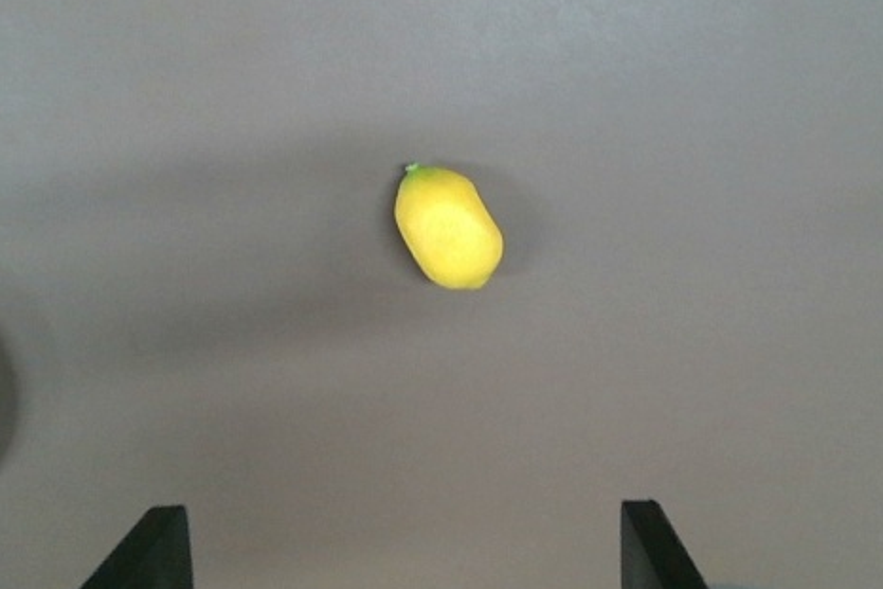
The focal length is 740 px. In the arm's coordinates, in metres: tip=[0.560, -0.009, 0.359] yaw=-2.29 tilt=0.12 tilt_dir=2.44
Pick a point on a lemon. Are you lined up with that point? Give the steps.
Lemon: pixel (448, 232)
Going straight down, the gripper lands at: (432, 225)
Error right in the picture ≈ 0.010 m
Error up in the picture ≈ -0.004 m
Picture right, in the arm's axes = (cos(yaw), sin(yaw)) = (cos(-2.29), sin(-2.29)) = (-0.659, -0.752)
Picture up, in the arm's axes = (-sin(yaw), cos(yaw)) = (0.752, -0.659)
Move = error right * picture right + error up * picture up = 0.010 * (-0.659, -0.752) + (-0.004) * (0.752, -0.659) = (-0.010, -0.005) m
Goal = tip + move = (0.560, -0.009) + (-0.010, -0.005) = (0.550, -0.014) m
Length of the move = sqrt((-0.010)^2 + (-0.005)^2) = 0.011 m
Lined up (within 0.02 m)? 0.011 < 0.02, so yes
